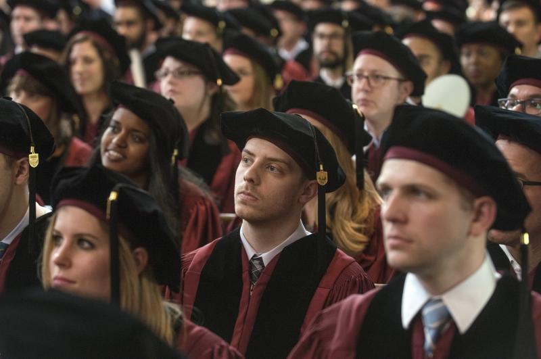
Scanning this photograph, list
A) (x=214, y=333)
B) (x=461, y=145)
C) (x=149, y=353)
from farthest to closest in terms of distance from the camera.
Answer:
(x=214, y=333) > (x=461, y=145) > (x=149, y=353)

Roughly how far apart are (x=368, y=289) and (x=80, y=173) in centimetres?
190

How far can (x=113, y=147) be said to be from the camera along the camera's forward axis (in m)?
11.8

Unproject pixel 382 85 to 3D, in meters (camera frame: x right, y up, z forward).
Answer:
(0.77, 0.65, 13.90)

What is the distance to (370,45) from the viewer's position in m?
14.2

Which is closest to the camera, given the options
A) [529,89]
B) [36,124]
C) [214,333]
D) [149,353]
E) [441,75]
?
[149,353]

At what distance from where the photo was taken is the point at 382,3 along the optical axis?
2823 cm

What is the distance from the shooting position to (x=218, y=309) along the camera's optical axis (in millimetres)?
8773

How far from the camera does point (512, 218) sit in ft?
21.3

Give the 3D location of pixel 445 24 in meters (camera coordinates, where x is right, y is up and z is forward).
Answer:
(1.85, 1.64, 21.14)

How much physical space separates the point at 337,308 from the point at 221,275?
2.19m

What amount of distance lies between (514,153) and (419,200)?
3001 mm

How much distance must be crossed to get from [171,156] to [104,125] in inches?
34.3

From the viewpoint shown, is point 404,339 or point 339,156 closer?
point 404,339

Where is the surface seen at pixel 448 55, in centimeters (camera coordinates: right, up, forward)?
(152, 107, 1719)

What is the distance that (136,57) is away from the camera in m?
20.8

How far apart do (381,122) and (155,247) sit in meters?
6.67

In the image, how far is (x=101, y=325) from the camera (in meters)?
4.62

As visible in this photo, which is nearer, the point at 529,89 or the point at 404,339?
the point at 404,339

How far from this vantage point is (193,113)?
14.8m

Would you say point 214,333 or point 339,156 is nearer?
point 214,333

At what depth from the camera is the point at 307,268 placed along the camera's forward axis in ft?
28.9

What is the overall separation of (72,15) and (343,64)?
5891mm
